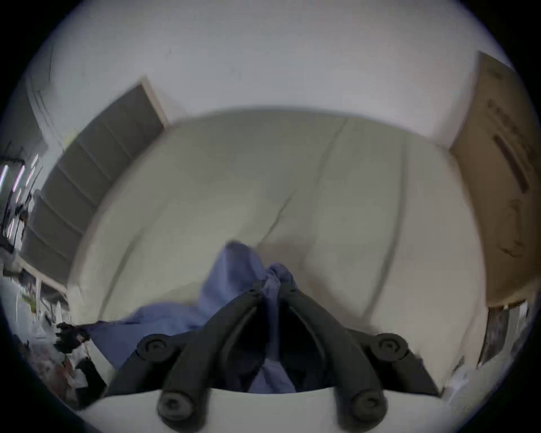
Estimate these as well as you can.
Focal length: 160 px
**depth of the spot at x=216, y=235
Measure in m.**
0.298 m

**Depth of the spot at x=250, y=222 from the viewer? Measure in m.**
0.300 m

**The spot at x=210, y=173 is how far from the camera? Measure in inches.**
16.0 in

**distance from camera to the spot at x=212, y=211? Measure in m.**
0.332 m

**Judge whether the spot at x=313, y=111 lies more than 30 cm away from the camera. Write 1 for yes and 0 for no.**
1

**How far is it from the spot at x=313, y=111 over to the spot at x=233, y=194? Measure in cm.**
47.1 cm

